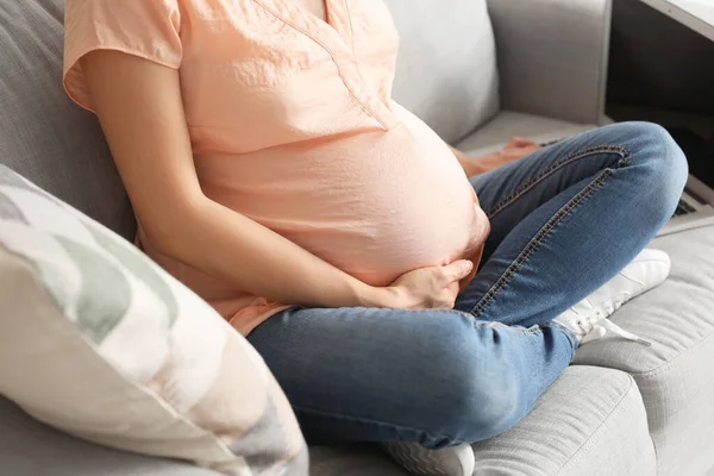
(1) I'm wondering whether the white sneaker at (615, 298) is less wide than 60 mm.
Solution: no
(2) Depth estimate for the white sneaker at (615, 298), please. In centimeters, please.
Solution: about 196.6 cm
